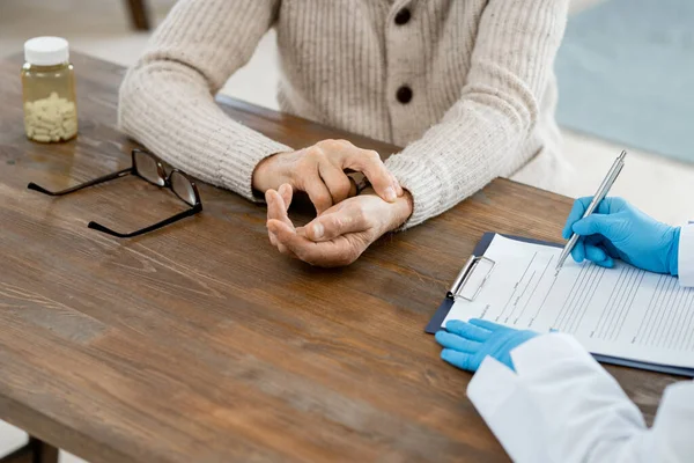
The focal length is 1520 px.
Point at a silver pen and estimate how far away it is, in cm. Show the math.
Pixel: (593, 205)
Edges: (555, 273), (626, 152)
Size in pixels = √((626 - 555)² + (273 - 152)²) = 140 px
True size ≈ 12.9 cm
Depth = focal length × true size / size in pixels = 1520 × 12.9 / 140 = 140.1 cm
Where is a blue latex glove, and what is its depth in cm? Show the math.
Pixel: (622, 236)
Edges: (567, 220), (677, 252)
Size in pixels = √((677 - 567)² + (252 - 220)²) = 115 px
True size ≈ 10.5 cm
Depth = focal length × true size / size in pixels = 1520 × 10.5 / 115 = 138.8 cm
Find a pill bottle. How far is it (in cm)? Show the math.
Pixel: (49, 90)
Edges: (45, 37), (52, 141)
Size in pixels = √((52 - 45)² + (141 - 37)²) = 104 px
True size ≈ 10.9 cm
Depth = focal length × true size / size in pixels = 1520 × 10.9 / 104 = 159.3 cm
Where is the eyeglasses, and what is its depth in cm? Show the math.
Pixel: (154, 177)
Edges: (29, 189), (196, 189)
Size in pixels = 196 - 29 = 167 px
True size ≈ 16.6 cm
Depth = focal length × true size / size in pixels = 1520 × 16.6 / 167 = 151.1 cm
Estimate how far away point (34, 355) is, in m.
1.247
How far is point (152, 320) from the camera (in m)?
1.297
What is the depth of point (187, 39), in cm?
167.9
